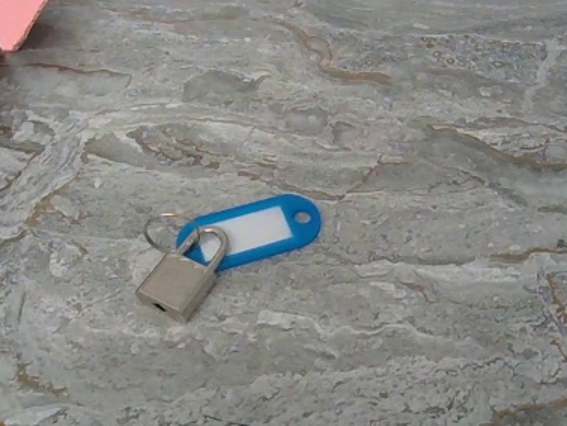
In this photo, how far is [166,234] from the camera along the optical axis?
0.653 feet

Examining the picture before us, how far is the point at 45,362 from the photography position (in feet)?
0.556

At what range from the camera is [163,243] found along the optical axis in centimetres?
19.7

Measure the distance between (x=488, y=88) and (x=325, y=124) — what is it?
73mm

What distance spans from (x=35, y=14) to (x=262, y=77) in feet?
0.361

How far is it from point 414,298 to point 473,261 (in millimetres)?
25

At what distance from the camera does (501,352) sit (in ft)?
0.549

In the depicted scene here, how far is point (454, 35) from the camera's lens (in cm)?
27.1

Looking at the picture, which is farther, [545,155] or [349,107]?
[349,107]

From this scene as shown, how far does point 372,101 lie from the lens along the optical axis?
0.241 meters

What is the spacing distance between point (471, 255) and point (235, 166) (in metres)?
0.090

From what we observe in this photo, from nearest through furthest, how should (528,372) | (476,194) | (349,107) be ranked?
1. (528,372)
2. (476,194)
3. (349,107)

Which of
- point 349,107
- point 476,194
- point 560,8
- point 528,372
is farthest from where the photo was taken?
point 560,8

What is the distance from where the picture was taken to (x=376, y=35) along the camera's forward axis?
27.1cm

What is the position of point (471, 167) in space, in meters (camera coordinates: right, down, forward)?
(0.070, -0.017, 0.215)

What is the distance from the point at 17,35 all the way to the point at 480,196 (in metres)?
0.211

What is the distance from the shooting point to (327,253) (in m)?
0.192

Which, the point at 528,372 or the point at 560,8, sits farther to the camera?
the point at 560,8

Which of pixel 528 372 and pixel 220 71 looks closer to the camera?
pixel 528 372

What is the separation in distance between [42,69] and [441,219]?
18.2 centimetres

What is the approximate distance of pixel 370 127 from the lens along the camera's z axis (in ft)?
0.757

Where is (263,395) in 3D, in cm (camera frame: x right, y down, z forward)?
(-0.5, 5.0, 16.1)

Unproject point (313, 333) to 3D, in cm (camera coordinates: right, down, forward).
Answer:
(0.9, 3.6, 17.3)
